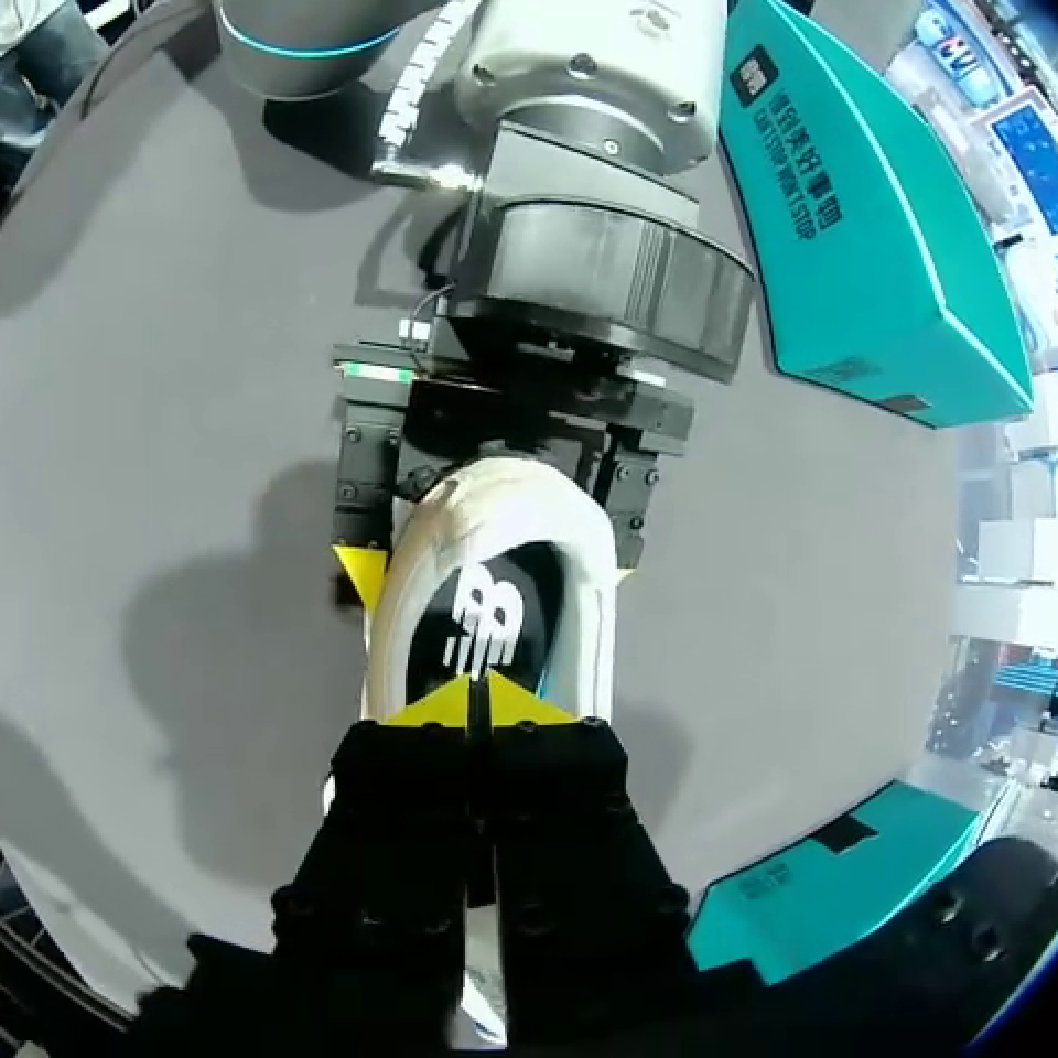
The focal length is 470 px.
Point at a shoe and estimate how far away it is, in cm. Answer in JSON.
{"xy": [501, 574], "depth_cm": 18.4}
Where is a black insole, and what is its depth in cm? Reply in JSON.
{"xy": [492, 618], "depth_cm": 18.4}
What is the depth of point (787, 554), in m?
0.263
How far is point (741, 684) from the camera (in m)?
0.254
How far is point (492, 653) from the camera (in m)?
0.184
